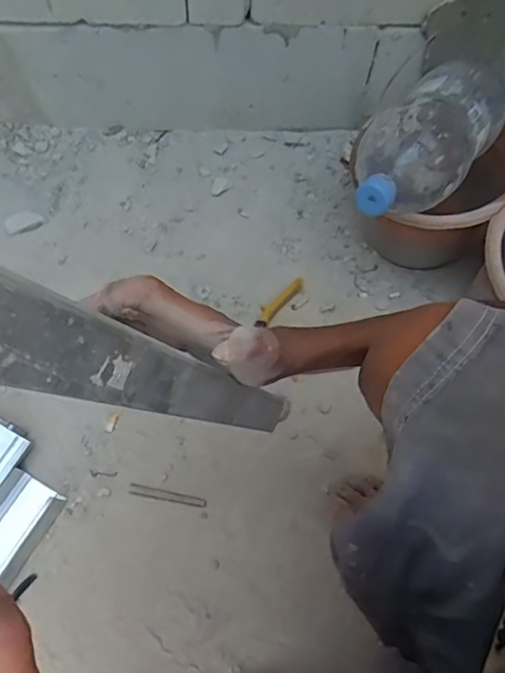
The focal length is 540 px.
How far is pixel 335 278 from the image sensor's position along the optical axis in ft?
2.826

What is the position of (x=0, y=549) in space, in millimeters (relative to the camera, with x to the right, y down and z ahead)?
(-327, 276, 665)

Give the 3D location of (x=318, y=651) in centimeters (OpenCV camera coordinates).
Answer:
(7.7, 37.1, 61.7)

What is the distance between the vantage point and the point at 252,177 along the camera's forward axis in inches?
36.93

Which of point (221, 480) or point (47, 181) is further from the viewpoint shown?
point (47, 181)

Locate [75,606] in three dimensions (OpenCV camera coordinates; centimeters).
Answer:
(-22.0, 33.5, 63.7)

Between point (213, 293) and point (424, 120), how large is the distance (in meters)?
0.379

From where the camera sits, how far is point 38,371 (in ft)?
0.645

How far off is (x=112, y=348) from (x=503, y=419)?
202 millimetres

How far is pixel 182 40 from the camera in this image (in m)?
0.855

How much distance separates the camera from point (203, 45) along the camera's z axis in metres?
0.863

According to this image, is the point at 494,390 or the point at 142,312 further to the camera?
the point at 142,312

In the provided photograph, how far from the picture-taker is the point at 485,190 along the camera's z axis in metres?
0.740

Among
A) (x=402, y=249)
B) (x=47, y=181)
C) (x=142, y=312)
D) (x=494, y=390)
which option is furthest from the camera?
(x=47, y=181)

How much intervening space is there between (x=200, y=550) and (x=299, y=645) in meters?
0.161

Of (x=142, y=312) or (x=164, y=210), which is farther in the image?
(x=164, y=210)

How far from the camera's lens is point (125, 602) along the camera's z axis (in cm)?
64.1

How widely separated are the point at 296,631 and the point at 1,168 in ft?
2.943

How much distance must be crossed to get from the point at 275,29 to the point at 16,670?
2.890 feet

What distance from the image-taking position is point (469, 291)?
79.0cm

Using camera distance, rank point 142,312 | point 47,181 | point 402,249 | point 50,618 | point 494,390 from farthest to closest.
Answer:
point 47,181
point 402,249
point 50,618
point 142,312
point 494,390

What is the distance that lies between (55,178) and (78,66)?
0.186 m

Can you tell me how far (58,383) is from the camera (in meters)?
0.209
